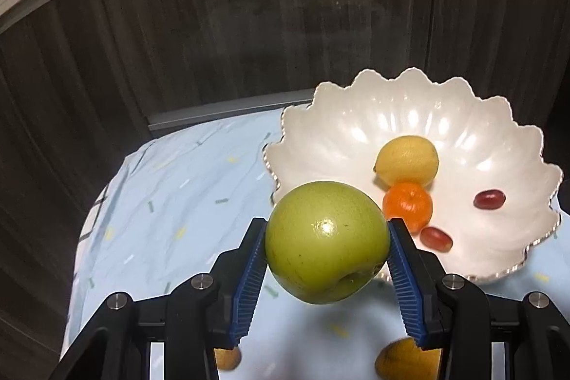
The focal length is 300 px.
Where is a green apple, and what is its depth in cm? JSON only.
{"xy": [327, 241], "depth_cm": 9.1}
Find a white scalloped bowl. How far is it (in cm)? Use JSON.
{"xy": [491, 129], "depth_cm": 31.6}
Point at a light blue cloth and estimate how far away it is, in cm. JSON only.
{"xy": [175, 188], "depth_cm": 32.0}
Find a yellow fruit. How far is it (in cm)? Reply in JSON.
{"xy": [411, 366], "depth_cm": 15.4}
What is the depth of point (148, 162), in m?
0.352
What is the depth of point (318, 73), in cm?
54.8
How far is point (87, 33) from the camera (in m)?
0.396
